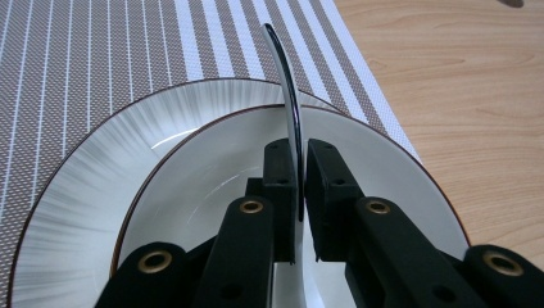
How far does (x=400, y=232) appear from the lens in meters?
0.062

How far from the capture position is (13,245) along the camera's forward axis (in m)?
0.134

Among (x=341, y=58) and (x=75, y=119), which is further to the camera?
(x=341, y=58)

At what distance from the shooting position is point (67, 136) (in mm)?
165

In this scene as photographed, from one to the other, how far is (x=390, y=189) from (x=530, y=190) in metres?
0.177

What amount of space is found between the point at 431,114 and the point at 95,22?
275 mm

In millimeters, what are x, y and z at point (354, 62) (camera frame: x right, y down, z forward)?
(71, -79, 240)

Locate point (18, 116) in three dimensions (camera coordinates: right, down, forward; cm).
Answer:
(-15.2, -2.3, 16.6)

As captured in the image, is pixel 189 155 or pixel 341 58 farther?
pixel 341 58

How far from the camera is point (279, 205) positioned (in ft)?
0.257

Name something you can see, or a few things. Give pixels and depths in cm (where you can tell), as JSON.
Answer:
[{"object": "white bowl", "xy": [212, 173]}, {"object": "striped placemat", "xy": [128, 51], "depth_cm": 20.3}, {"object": "larger white plate", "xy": [96, 186], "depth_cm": 13.5}]

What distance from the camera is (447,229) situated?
0.288 ft

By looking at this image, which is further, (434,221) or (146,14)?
(146,14)

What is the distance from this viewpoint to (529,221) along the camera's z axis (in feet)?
0.643

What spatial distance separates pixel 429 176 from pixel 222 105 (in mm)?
113

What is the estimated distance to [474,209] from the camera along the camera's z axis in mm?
192

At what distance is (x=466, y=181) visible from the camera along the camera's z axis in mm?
202

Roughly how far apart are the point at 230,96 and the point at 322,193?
104mm
